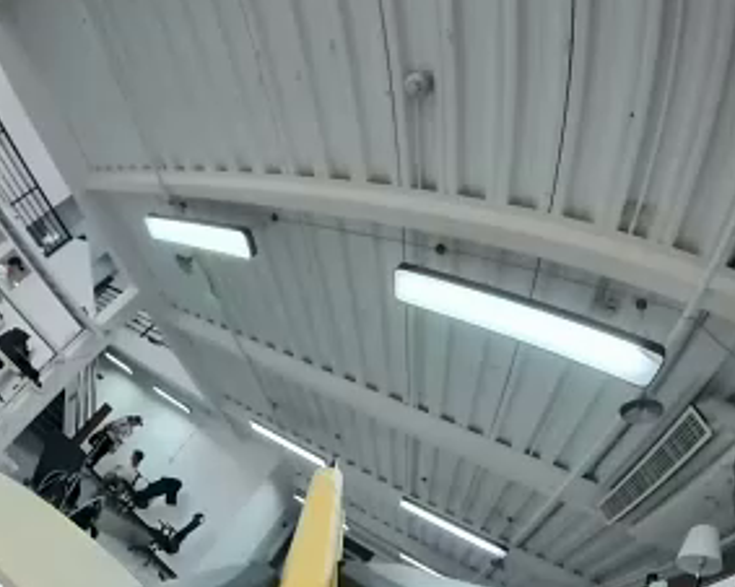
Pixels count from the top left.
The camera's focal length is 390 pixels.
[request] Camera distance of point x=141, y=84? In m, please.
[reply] 2.385 metres.
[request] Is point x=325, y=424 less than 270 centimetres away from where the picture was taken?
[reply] No.
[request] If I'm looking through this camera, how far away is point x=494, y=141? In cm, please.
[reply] 165.4 centimetres.
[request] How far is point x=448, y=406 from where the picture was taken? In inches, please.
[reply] 118.6 inches.
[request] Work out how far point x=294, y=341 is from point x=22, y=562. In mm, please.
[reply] 3032 millimetres.
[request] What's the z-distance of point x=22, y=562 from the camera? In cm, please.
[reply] 61.7 centimetres.
